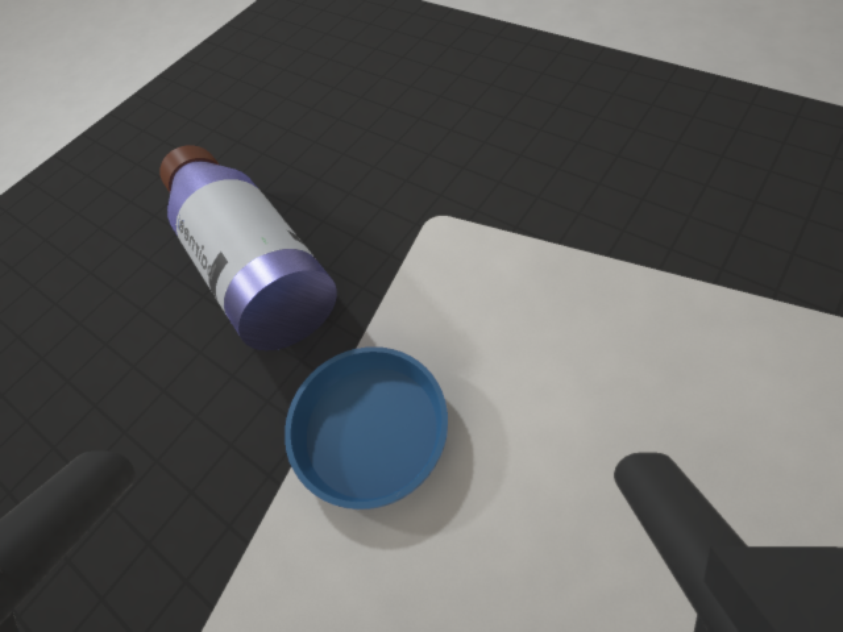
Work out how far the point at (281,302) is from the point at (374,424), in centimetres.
6.5 centimeters
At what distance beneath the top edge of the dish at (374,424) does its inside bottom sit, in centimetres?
1.1 centimeters
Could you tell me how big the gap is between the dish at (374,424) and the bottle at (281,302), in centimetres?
2.6 centimeters
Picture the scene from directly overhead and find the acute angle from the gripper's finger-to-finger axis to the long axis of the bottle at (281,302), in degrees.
53 degrees
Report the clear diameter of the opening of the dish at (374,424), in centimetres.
6.1 centimeters
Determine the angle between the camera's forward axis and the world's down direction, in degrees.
31 degrees
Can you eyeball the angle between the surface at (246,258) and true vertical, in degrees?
85 degrees
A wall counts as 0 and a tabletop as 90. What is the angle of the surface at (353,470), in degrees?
90 degrees
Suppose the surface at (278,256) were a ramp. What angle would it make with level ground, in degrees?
24 degrees
